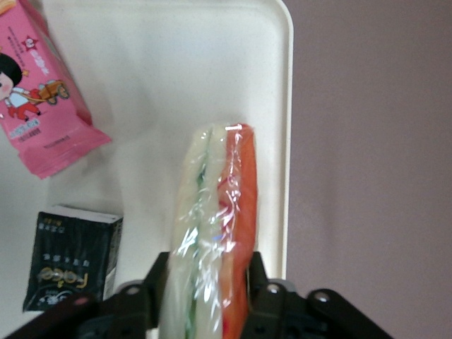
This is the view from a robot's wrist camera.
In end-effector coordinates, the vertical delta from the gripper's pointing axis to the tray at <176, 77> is 117mm up.
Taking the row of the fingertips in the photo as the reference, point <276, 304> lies below it.
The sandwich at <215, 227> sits 146mm from the camera.
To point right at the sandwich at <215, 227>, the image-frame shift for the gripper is up.
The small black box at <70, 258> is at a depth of 186mm.
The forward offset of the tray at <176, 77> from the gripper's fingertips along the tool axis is 71mm.
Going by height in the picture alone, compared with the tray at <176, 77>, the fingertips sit lower.
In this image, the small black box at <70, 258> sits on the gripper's left.
